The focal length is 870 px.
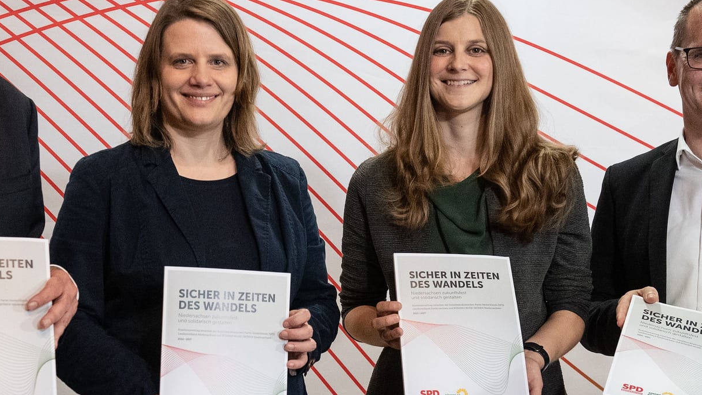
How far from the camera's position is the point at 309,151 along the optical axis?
3.60 meters

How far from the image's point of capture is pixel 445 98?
2308mm

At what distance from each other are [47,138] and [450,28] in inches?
69.7

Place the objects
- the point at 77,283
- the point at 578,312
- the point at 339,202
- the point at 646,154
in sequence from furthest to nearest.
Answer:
the point at 339,202, the point at 646,154, the point at 578,312, the point at 77,283

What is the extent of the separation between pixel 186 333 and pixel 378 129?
1.92 m

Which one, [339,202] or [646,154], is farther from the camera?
[339,202]

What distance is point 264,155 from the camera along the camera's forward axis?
227 cm

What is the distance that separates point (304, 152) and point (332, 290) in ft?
4.49

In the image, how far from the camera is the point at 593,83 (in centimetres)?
393

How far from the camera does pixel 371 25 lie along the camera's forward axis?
3684 mm

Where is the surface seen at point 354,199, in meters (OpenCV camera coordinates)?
(0.01, 0.00, 2.37)

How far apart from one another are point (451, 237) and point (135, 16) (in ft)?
6.02

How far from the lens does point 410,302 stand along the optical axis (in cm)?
205

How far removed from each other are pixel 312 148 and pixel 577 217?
1499 mm

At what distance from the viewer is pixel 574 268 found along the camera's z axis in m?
2.30

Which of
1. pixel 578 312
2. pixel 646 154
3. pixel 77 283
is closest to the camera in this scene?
pixel 77 283

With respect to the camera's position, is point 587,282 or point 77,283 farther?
point 587,282

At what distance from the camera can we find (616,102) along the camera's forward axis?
3.96 metres

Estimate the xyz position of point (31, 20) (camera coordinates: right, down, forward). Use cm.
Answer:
(-125, -69, 333)

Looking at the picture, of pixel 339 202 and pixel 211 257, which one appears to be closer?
pixel 211 257

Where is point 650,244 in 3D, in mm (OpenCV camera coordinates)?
(825, 129, 2494)

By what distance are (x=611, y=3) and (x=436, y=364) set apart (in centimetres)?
250

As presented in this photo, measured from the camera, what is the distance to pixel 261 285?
1916 mm
